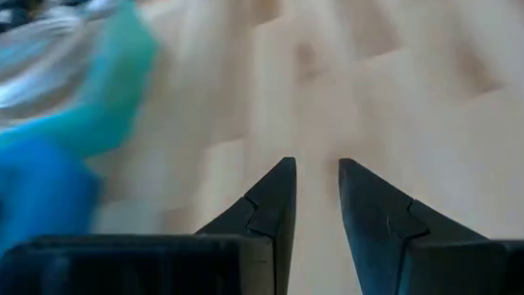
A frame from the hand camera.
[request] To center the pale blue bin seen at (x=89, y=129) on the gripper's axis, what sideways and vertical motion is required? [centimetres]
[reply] 21 centimeters to the left, 5 centimeters down
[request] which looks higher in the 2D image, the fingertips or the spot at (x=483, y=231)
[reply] The fingertips
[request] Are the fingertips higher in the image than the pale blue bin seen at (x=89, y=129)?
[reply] No
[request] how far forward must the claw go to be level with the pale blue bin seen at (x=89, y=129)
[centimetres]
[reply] 19 centimeters
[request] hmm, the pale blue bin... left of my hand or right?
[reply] Left
